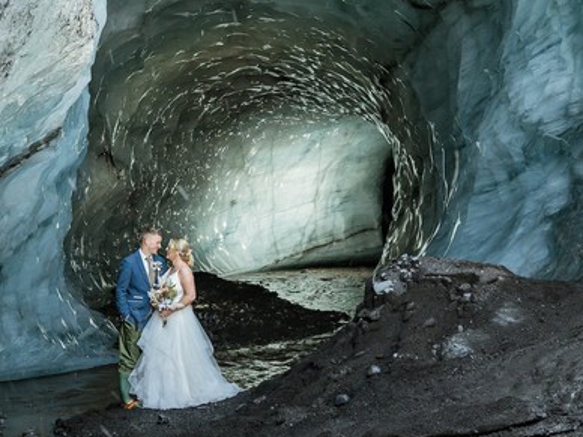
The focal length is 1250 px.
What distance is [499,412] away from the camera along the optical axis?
555 centimetres

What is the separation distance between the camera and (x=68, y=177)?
9.96 metres

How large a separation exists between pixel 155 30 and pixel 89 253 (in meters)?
2.66

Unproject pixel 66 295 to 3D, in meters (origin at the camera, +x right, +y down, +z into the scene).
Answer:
(-1.99, 0.68, 11.04)

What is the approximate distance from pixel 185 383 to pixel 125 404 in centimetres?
44

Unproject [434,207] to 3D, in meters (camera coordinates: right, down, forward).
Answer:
(1.31, -0.11, 11.78)

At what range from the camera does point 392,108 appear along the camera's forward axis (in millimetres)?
13235

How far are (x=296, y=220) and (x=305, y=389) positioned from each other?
12.5 m

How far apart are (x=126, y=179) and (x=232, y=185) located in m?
4.22

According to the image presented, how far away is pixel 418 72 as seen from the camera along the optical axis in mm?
11783

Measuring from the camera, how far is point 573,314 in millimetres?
6612

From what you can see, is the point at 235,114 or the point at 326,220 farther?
the point at 326,220

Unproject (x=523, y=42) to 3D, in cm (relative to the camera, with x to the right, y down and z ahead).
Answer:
(165, -126, 912)

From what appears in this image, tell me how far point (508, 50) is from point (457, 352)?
342 centimetres

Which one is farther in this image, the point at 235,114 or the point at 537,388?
the point at 235,114

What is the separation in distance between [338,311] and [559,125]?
566 cm

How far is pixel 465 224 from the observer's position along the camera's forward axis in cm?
1003

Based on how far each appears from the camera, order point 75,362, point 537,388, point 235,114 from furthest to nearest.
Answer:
point 235,114 > point 75,362 > point 537,388

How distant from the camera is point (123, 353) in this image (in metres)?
8.41

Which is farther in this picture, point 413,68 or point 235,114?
point 235,114

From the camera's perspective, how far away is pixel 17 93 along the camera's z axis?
642 centimetres

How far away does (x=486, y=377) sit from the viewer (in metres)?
6.09

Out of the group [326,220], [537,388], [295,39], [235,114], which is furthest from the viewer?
[326,220]
